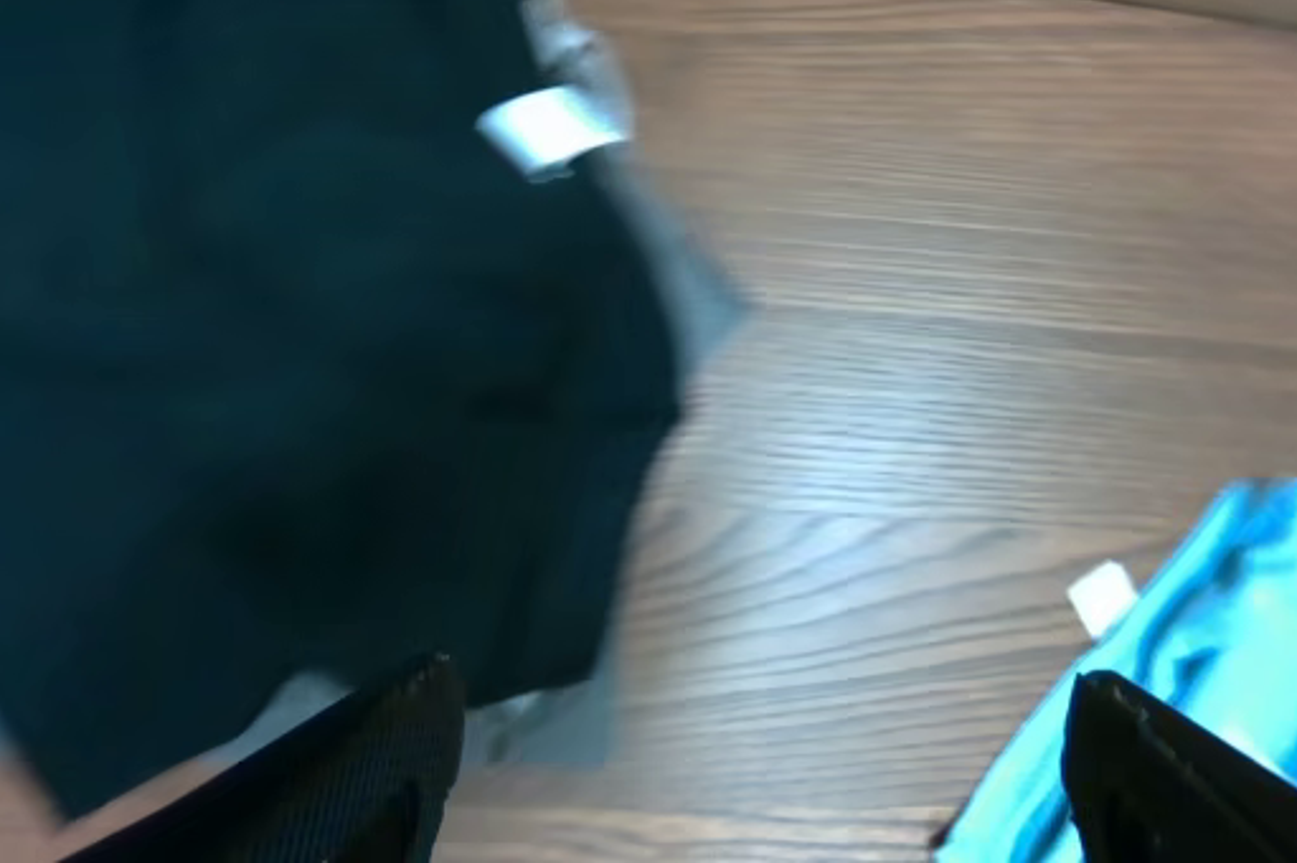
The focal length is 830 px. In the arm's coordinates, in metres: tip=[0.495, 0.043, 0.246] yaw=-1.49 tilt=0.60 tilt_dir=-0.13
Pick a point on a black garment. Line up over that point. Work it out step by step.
Black garment: at (318, 379)
Going straight down, the gripper lands at: (677, 562)
Gap right in the image ~ -0.101 m
Gap up in the image ~ 0.055 m
Image right, in the arm's axes = (cos(yaw), sin(yaw)) = (cos(-1.49), sin(-1.49)) = (0.081, -0.997)
Image up, in the arm's axes = (-sin(yaw), cos(yaw)) = (0.997, 0.081)
Move = gap right * image right + gap up * image up = -0.101 * (0.081, -0.997) + 0.055 * (0.997, 0.081) = (0.047, 0.105) m
New position = tip + move = (0.495, 0.043) + (0.047, 0.105) = (0.542, 0.148) m
Distance to move = sqrt(0.047**2 + 0.105**2) = 0.115 m
Already lined up (within 0.02 m)? 0.115 >= 0.02, so no
